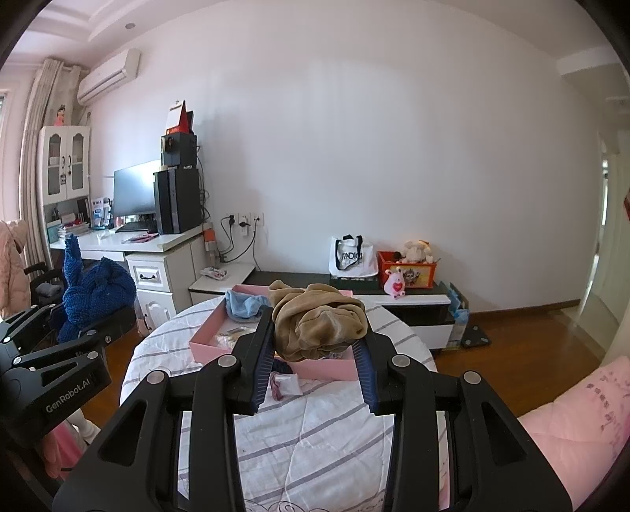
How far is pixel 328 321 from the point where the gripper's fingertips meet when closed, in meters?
0.037

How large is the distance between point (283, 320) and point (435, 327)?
4.704ft

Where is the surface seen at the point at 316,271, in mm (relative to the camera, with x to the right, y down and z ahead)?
(32, 115, 1626)

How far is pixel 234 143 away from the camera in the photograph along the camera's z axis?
141.8 cm

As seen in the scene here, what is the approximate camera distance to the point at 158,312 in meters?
1.205

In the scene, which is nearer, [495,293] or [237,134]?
[237,134]

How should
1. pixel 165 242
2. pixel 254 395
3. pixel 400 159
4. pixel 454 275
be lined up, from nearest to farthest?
pixel 254 395 < pixel 165 242 < pixel 400 159 < pixel 454 275

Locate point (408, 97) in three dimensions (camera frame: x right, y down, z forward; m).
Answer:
(0.619, -1.005, 1.242)

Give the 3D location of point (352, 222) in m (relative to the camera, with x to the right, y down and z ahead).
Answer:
(0.254, -0.200, 1.518)

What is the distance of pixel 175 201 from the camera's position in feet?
4.003

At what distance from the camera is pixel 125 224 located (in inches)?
61.72

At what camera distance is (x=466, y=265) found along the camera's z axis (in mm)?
1538

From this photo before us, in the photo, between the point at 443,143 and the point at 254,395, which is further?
the point at 443,143

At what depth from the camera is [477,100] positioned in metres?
1.170

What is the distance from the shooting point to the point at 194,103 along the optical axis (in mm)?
1355

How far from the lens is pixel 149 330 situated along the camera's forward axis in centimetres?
127.1

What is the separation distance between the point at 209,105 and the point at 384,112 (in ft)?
3.864

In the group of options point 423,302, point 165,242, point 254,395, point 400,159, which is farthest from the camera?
point 400,159

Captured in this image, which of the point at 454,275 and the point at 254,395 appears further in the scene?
the point at 454,275

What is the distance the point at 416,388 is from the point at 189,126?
5.507 ft

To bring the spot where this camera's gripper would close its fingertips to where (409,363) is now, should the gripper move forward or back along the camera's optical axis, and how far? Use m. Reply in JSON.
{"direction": "back", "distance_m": 0.055}

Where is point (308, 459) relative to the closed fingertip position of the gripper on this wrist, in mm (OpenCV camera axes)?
(-5, 215, 89)

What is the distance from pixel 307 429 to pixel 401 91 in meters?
1.707

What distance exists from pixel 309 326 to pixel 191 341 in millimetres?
376

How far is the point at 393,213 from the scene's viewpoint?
1479mm

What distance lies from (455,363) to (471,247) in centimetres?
82.6

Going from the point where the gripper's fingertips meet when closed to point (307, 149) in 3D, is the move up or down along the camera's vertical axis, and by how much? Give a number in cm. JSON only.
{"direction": "up", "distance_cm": 67.8}
